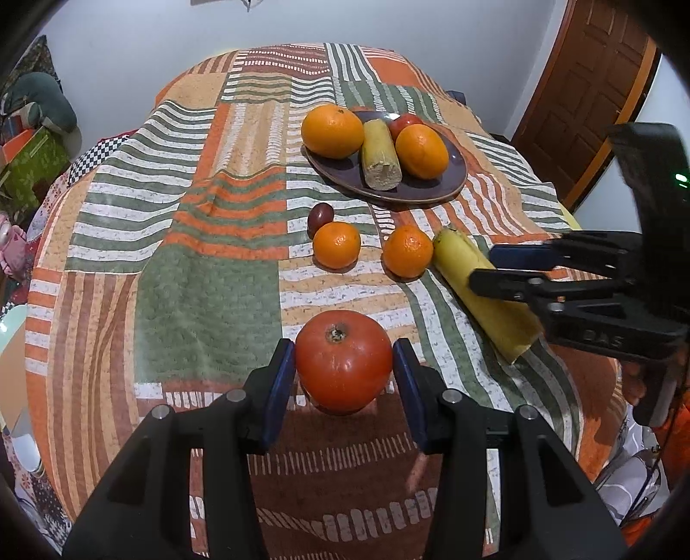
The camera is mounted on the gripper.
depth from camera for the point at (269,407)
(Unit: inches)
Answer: 2.9 in.
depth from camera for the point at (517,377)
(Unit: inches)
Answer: 5.6 in.
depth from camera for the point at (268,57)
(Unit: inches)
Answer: 14.8 in.
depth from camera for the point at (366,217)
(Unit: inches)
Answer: 8.8 in.
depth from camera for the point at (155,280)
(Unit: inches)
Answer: 5.8 in.
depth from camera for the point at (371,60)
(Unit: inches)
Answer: 19.0 in.
